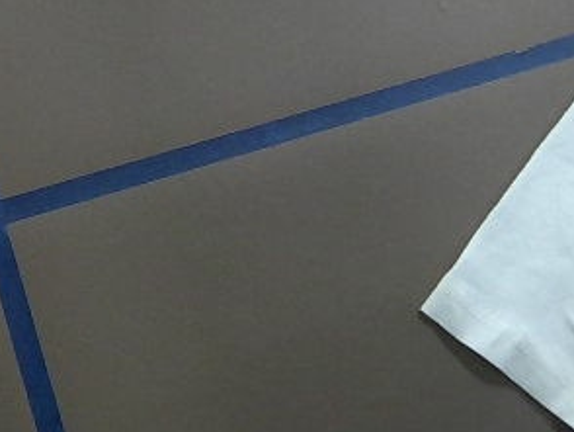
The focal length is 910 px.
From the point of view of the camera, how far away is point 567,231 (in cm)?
39.6

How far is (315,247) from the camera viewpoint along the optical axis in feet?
1.24

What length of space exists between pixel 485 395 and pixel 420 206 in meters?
0.08

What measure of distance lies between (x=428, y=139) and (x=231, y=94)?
86mm

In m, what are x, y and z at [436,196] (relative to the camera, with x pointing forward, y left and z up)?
(0.387, -0.063, 0.008)

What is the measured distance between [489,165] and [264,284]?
11.0 cm

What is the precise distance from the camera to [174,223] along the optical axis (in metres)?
0.37

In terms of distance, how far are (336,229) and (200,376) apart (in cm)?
8.1

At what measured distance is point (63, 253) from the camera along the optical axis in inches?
14.21

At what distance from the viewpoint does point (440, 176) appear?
1.273 feet

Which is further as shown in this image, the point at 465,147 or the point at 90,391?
the point at 465,147

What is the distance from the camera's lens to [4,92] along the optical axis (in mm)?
358

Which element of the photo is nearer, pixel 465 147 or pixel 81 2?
pixel 81 2

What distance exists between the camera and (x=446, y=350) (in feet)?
1.27

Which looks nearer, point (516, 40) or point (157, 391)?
point (157, 391)

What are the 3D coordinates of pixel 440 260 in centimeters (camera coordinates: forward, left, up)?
(38.7, -6.5, -1.9)

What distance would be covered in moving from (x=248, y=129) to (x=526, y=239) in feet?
0.42

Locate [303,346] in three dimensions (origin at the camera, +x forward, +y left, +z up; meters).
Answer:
(0.376, -0.007, -0.053)

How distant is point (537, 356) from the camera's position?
391 millimetres

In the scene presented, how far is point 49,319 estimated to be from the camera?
0.36m

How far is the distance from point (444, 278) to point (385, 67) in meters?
0.09
